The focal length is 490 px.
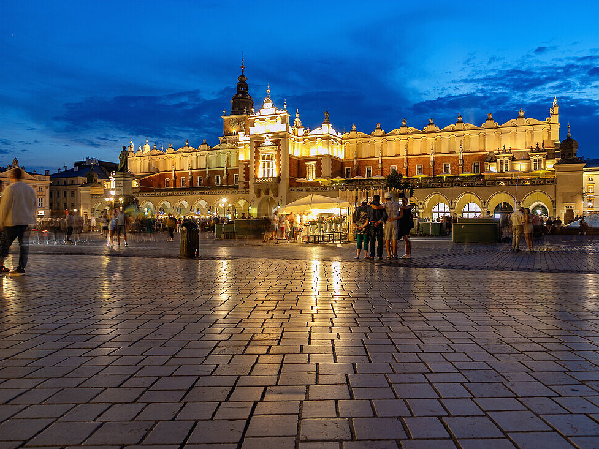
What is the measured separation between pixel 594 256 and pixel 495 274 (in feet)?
19.1

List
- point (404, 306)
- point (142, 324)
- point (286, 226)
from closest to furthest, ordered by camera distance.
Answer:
point (142, 324) → point (404, 306) → point (286, 226)

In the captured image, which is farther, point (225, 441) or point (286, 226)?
point (286, 226)

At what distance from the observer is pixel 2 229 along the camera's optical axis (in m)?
8.27

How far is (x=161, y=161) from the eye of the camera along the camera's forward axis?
2722 inches

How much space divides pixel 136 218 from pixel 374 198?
879 inches

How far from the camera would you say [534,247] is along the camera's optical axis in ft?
60.1

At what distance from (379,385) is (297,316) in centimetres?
210

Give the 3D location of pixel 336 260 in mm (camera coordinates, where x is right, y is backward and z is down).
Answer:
(929, -12094, 895)

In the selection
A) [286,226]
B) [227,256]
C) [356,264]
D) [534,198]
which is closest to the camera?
[356,264]

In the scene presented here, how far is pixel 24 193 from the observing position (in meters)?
8.23

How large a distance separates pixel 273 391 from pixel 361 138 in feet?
183

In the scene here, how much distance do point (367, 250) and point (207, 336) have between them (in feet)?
27.7

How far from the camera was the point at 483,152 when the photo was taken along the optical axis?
50893mm

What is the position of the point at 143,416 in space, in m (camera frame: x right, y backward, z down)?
(-0.76, -2.39, 0.93)

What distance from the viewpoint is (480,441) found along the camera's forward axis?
2088mm

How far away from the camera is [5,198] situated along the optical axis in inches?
316

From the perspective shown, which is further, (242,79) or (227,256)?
(242,79)

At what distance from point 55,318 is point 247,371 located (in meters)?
2.65

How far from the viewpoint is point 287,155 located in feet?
176

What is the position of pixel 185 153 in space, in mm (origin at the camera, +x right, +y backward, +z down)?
(-15542, -67263, -9715)

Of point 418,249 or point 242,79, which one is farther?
point 242,79

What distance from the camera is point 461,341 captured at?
12.5 feet
